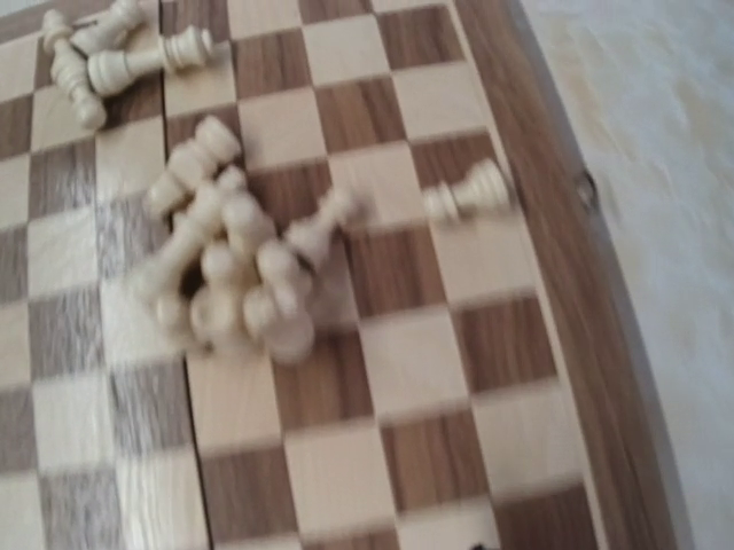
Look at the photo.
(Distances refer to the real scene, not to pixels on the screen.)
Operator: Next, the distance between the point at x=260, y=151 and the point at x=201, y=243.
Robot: I'd say 4.4 cm.
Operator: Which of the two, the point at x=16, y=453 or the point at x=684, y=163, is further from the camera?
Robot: The more distant is the point at x=684, y=163.
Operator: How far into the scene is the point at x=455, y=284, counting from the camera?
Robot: It's about 19.1 cm away.
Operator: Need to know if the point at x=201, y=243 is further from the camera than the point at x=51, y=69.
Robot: no
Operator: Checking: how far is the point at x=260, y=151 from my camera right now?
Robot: Looks like 20.9 cm.
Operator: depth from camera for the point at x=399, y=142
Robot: The camera is 20.8 cm from the point at x=399, y=142.
